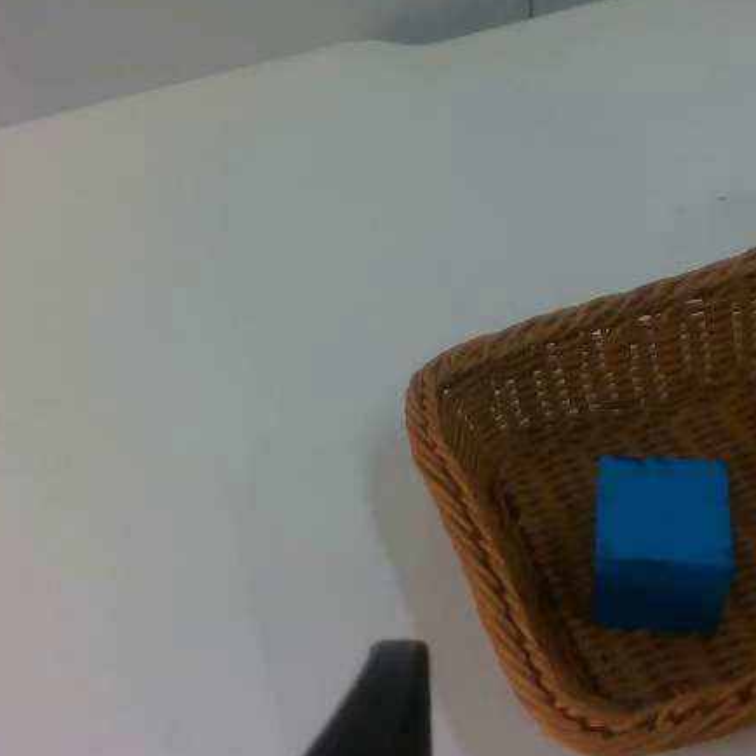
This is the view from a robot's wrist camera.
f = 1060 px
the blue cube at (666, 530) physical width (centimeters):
4.9
